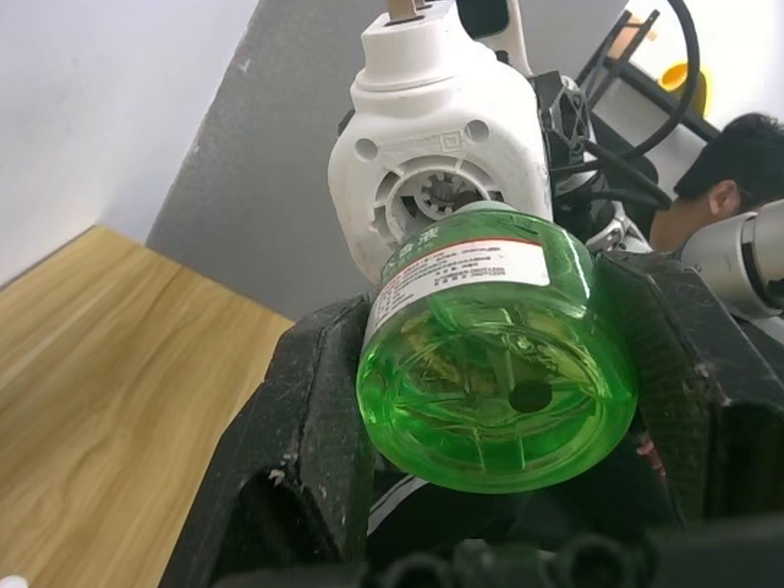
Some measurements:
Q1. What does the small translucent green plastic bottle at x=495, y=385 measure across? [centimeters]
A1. 4.0 centimeters

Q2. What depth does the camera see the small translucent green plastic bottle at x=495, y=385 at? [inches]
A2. 3.6 inches

